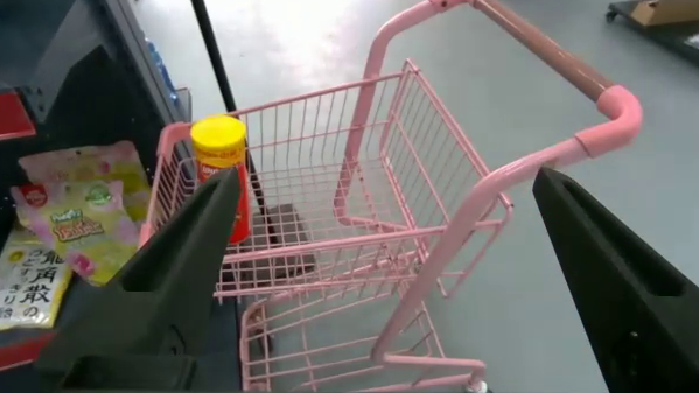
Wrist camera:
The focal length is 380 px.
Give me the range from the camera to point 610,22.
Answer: 251.2cm.
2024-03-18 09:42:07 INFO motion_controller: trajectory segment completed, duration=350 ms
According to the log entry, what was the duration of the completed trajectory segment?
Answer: The trajectory segment lasted 350 ms.
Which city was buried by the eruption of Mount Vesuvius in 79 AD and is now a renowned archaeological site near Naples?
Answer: The city was Pompeii.
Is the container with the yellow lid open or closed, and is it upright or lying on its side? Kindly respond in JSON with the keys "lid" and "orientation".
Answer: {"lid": "closed", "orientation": "upright"}
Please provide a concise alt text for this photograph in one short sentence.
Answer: A robot gripper is positioned near a pink wire shopping cart, with packaged snacks visible at the left.
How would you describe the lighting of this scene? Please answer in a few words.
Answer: Bright, with light reflecting off the floor.
